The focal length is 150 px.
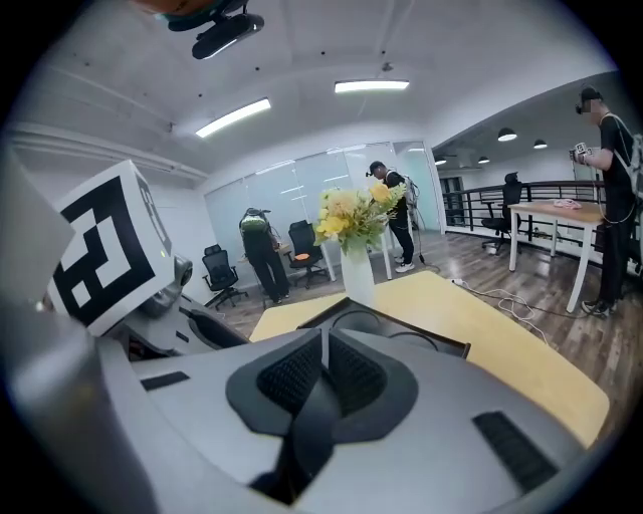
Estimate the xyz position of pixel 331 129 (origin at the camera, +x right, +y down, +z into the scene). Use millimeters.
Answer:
(112, -2751, 2731)

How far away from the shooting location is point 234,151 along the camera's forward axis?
2.703m

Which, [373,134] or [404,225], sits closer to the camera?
[404,225]

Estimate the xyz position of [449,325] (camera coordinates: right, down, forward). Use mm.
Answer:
(255, 144, 248)

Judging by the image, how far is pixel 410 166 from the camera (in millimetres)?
3056

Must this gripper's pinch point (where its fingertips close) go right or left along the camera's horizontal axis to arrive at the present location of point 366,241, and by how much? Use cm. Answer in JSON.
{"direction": "right", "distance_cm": 7.8}

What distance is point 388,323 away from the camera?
0.730ft

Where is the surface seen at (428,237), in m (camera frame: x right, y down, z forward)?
(2.524, -0.465, 3.331)

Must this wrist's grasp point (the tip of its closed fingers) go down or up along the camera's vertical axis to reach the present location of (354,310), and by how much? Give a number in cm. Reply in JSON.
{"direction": "down", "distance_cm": 5.1}

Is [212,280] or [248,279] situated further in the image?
[248,279]

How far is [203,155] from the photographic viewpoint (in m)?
2.625

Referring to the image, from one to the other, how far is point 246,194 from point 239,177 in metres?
0.436

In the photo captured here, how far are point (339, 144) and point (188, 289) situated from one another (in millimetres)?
4182

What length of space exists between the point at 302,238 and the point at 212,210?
2.305 metres

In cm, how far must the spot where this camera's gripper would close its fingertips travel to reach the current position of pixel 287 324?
33.3

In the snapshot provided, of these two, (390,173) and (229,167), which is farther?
(229,167)

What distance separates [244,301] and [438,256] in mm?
3481

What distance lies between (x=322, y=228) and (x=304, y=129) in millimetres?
3648

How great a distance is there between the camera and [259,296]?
103.37 inches

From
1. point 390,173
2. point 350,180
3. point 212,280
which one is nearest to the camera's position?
point 390,173

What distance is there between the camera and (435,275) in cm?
43.6

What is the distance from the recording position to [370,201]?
26.2 cm

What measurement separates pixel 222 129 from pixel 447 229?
5860 mm

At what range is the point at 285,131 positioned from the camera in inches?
105.82

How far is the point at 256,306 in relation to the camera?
7.380 ft

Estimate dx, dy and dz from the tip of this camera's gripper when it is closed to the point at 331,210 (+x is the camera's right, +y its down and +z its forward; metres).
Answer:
(0.017, -0.140, 0.173)

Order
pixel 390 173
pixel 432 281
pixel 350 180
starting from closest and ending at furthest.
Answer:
pixel 432 281, pixel 390 173, pixel 350 180
